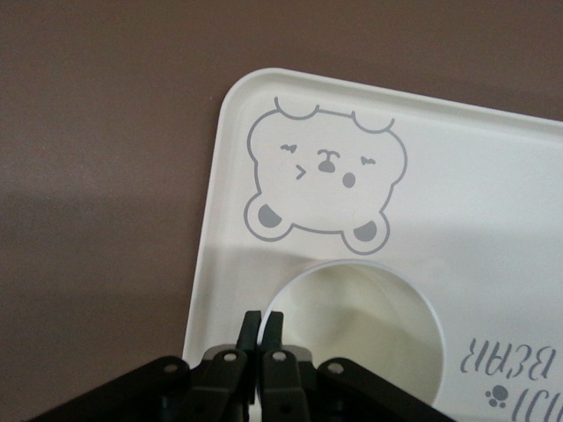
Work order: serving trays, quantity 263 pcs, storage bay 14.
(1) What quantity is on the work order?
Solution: 263 pcs
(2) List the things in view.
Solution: White cup, white tray, black gripper, brown surface
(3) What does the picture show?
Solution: A black gripper is at the rim of a white cup on a white tray with a cartoon bear drawing, set on a brown surface.
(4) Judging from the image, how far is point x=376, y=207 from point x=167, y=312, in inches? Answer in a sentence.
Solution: Point x=376, y=207 and point x=167, y=312 are 5.9 inches apart.
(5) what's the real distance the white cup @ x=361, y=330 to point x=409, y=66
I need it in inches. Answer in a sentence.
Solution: The white cup @ x=361, y=330 and point x=409, y=66 are 6.8 inches apart.
